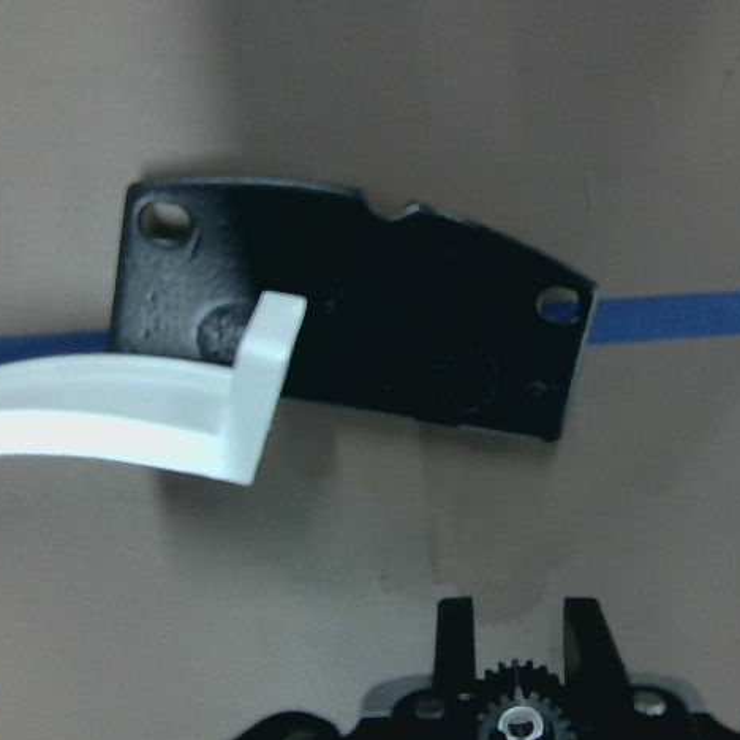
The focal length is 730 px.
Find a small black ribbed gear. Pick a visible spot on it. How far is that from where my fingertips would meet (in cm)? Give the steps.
Where the fingertips would meet: pixel (517, 644), depth: about 16.0 cm
Small black ribbed gear: pixel (514, 687), depth: about 14.0 cm
Ahead = object depth - fingertip depth = 14.0 - 16.0 = -2.0 cm
Right of the fingertips: about -0.2 cm
Down from the fingertips: about 0.1 cm
Distance = sqrt(ahead^2 + right^2 + down^2) = sqrt((-2.0)^2 + (-0.2)^2 + 0.1^2) = 2.0 cm
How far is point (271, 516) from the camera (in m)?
0.158
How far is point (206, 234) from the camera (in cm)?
13.3
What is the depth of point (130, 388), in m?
0.128
